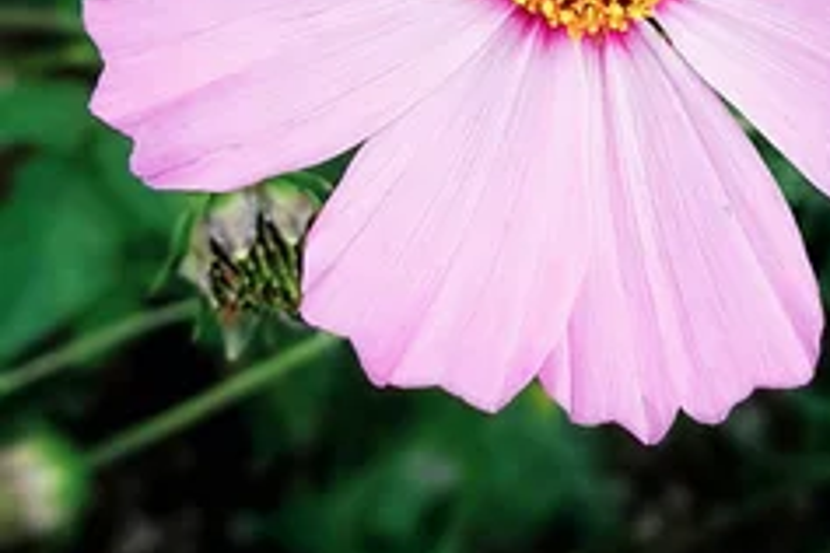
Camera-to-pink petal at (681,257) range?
roughly 235 millimeters
